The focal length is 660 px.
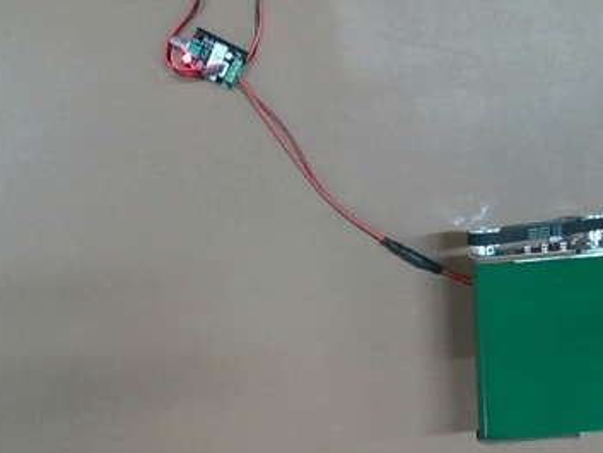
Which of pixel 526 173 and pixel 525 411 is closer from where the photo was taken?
pixel 525 411

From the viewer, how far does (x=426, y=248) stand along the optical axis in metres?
0.603

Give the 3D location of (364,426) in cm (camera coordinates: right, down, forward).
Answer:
(5.9, 18.8, 61.9)

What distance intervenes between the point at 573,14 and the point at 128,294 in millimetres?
461

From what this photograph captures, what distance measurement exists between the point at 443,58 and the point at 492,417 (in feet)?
1.007

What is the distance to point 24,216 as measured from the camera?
58.8cm

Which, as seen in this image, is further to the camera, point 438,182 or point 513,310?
point 438,182

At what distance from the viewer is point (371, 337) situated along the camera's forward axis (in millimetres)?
610

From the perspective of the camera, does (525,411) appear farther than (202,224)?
No

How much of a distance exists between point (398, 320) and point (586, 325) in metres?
0.157

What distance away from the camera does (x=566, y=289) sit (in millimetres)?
538

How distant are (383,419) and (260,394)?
0.387 feet

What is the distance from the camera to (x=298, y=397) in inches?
24.19

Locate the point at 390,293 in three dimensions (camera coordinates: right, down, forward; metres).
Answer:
(0.080, 0.061, 0.606)

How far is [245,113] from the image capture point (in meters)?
0.585

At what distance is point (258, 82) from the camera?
0.582m

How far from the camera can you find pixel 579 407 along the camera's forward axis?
0.547 m

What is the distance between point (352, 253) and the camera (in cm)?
60.1

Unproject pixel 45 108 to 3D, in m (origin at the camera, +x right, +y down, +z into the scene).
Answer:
(-0.227, -0.104, 0.578)

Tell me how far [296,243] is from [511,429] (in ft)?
0.788

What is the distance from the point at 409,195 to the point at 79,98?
304 millimetres
